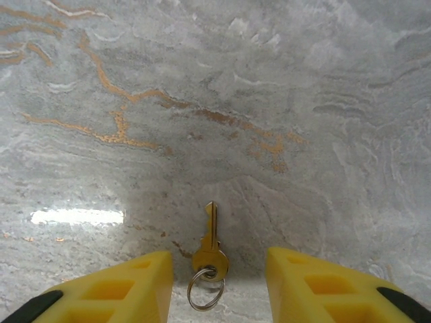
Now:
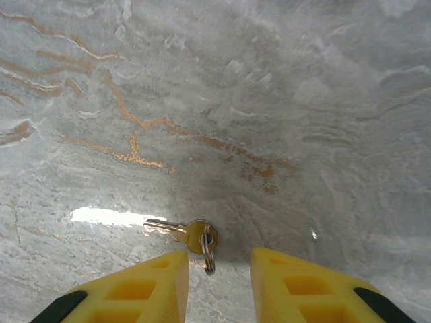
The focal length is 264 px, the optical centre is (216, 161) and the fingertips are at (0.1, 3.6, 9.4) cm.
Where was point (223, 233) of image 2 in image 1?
[228, 220]
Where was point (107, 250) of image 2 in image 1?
[92, 250]
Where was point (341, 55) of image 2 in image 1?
[355, 13]
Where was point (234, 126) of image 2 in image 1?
[239, 97]
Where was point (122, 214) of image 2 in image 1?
[109, 207]
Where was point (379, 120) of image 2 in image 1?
[393, 86]
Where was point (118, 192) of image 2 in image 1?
[103, 180]
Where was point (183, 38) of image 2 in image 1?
out of view
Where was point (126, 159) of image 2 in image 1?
[112, 141]
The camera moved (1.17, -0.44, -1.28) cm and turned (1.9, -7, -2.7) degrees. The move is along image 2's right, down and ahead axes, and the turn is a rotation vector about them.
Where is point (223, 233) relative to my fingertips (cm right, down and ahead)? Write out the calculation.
In image 1: (228, 220)
Lens distortion: small
With the camera's turn undone = (228, 220) rotated by (-1.9, 7, 2.7) degrees = (258, 231)
Parallax in x = 258 − 223 = 35 px
Pixels from centre = 258 − 216 = 42 px
Depth = (focal length × move right − pixels from centre × move ahead) / parallax = (264 × 1.17 − 42 × (-1.28)) / 35 = (308.88 − (-53.76)) / 35 = 362.64 / 35 = 10.4 cm
Right of the camera = (x − centre x) × depth / focal length = (223 − 216) × 10.4 / 264 = 0.3 cm
Down from the camera = (y − centre y) × depth / focal length = (233 − 161) × 10.4 / 264 = 2.8 cm
Offset = (right, down, depth) − fingertips = (0.3, 2.8, 10.4) − (0.1, 3.6, 9.4) = (0.2, -0.8, 1.0) cm
Would closing now pinch that exact spot? maybe
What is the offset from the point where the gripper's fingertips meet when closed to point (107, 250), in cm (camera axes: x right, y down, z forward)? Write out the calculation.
In image 1: (92, 250)
Lens distortion: small
With the camera's turn undone = (92, 250) rotated by (-1.9, 7, 2.7) degrees = (124, 250)
Parallax in x = 124 − 107 = 17 px
Pixels from centre = 124 − 216 = -92 px
Depth = (focal length × move right − pixels from centre × move ahead) / parallax = (264 × 1.17 − (-92) × (-1.28)) / 17 = (308.88 − 117.76) / 17 = 191.12 / 17 = 11.2 cm
Right of the camera = (x − centre x) × depth / focal length = (107 − 216) × 11.2 / 264 = -4.6 cm
Down from the camera = (y − centre y) × depth / focal length = (250 − 161) × 11.2 / 264 = 3.8 cm
Offset = (right, down, depth) − fingertips = (-4.6, 3.8, 11.2) − (0.1, 3.6, 9.4) = (-4.7, 0.2, 1.8) cm
Would closing now pinch that exact spot? no
